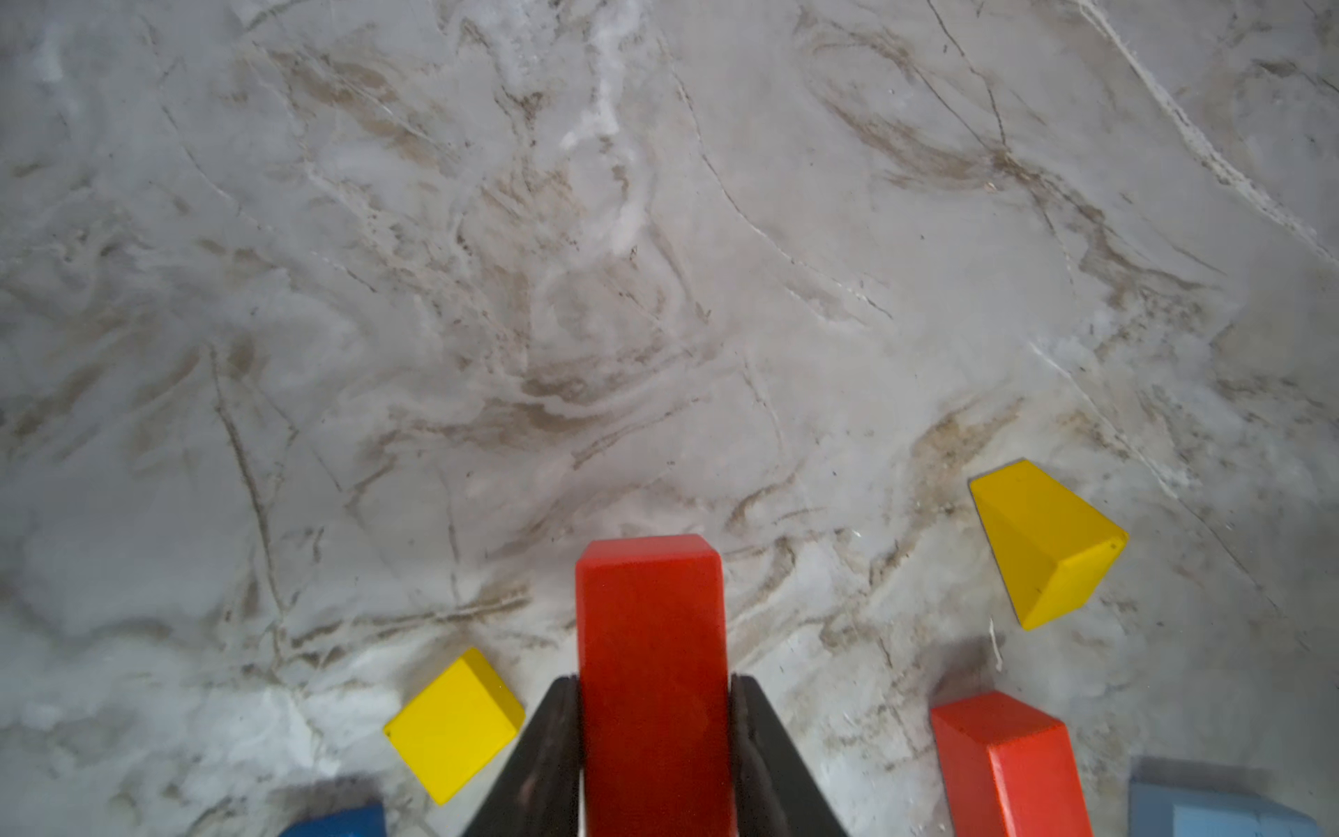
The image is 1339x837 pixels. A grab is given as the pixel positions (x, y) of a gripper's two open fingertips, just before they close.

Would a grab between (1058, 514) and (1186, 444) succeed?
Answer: No

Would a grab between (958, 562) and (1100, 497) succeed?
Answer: Yes

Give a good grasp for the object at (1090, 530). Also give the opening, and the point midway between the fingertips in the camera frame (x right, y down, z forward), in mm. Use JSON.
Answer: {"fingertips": [[964, 589], [1109, 511]], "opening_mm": 70, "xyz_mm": [147, 39, 184]}

